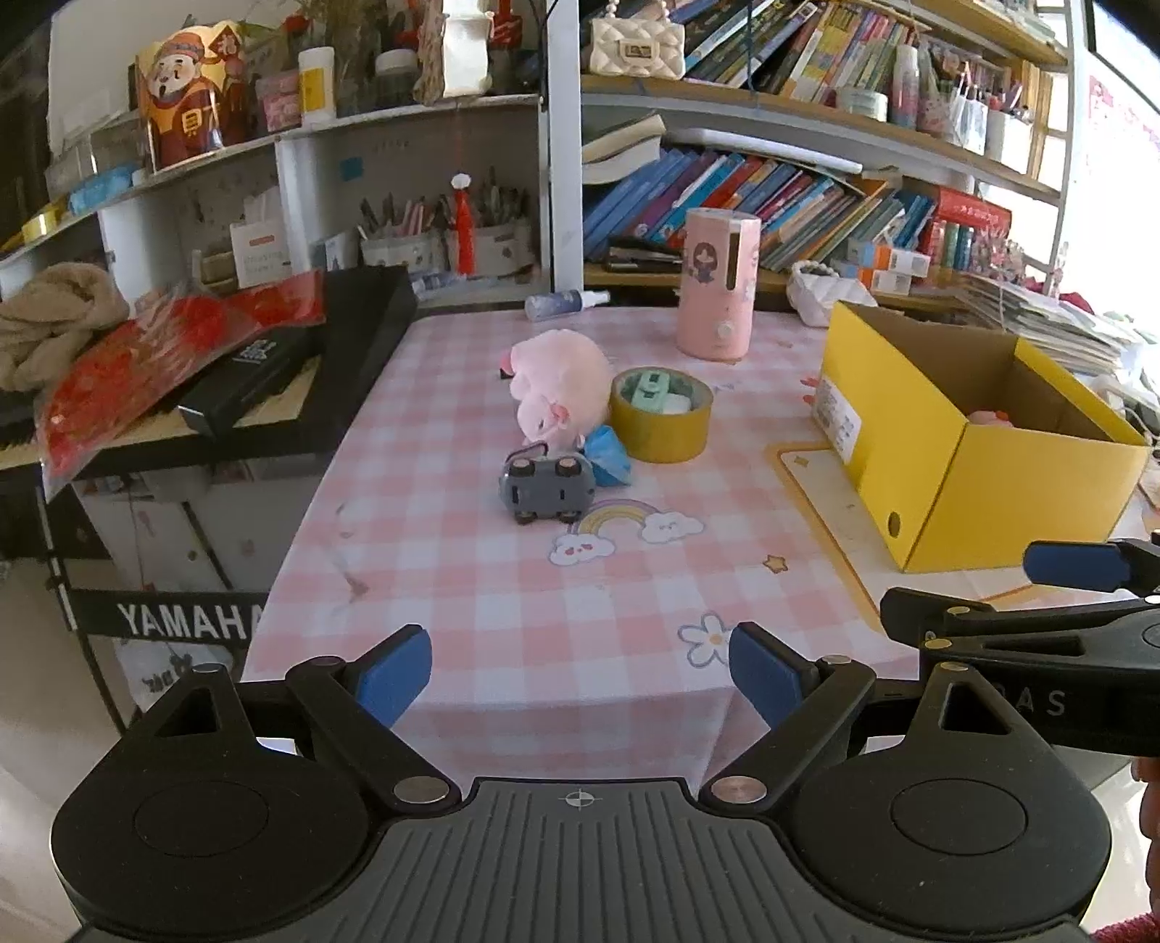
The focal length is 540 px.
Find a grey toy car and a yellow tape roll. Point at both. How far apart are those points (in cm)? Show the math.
Grey toy car: pixel (548, 488), depth: about 34.7 cm
Yellow tape roll: pixel (662, 416), depth: about 39.7 cm
Gap in the image plane: about 9.8 cm
Depth gap = 39.7 - 34.7 = 5.0 cm
Total distance = sqrt(gap in the image plane^2 + depth gap^2) = sqrt(9.8^2 + 5.0^2) = 11.0 cm
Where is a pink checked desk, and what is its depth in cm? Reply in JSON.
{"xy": [581, 581], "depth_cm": 32.0}
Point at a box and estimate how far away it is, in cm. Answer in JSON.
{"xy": [965, 465], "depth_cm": 26.2}
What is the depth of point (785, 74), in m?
0.582
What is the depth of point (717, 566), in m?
0.330
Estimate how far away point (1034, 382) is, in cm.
39.1
